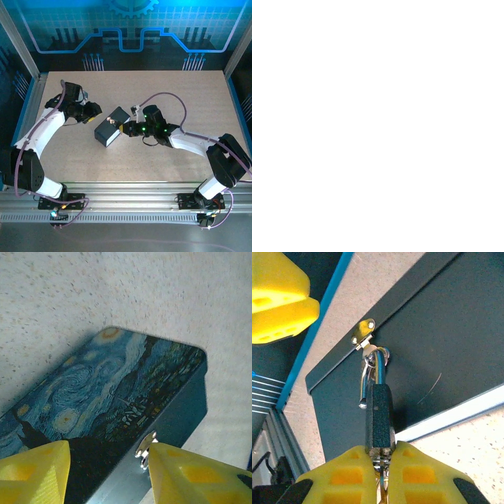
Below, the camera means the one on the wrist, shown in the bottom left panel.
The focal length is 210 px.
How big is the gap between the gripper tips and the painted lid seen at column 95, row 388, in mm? 84 millimetres.
